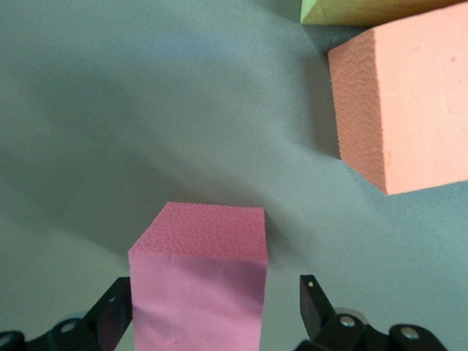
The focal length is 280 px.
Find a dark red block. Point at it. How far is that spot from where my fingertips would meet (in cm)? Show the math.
Where the fingertips would meet: pixel (217, 279), depth ~ 16.4 cm
Dark red block: pixel (201, 281), depth ~ 11.8 cm
Ahead = object depth - fingertip depth = 11.8 - 16.4 = -4.6 cm
Right of the fingertips ~ -0.4 cm
Down from the fingertips ~ -1.6 cm
Total distance = sqrt(ahead**2 + right**2 + down**2) = sqrt((-4.6)**2 + (-0.4)**2 + (-1.6)**2) = 4.9 cm
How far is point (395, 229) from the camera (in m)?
0.170
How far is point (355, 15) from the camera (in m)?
0.124
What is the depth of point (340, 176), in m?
0.163
